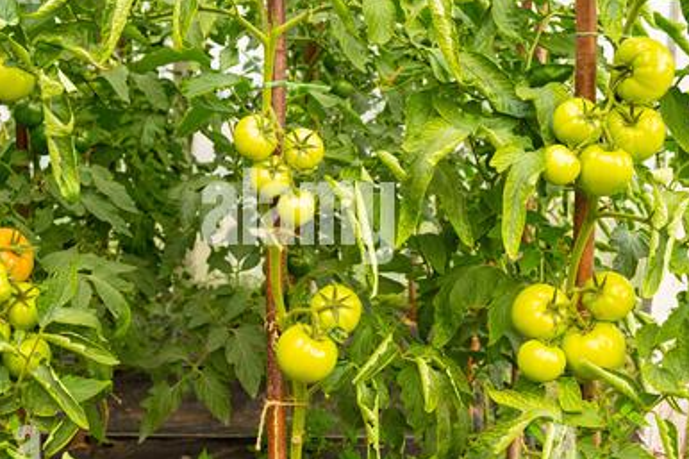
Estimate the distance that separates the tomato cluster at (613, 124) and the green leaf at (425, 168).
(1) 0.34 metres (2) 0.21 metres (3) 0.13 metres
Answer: 2
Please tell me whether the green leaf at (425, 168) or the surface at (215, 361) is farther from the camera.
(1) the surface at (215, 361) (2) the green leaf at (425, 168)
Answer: 1
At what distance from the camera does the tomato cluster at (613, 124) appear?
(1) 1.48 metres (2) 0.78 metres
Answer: 1
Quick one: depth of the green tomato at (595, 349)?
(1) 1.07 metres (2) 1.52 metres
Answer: 2
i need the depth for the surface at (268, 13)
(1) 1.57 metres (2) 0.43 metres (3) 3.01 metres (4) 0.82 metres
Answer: 1
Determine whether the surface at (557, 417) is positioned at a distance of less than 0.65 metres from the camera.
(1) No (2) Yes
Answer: 1
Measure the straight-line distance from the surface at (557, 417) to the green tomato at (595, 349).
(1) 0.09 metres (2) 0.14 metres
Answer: 1
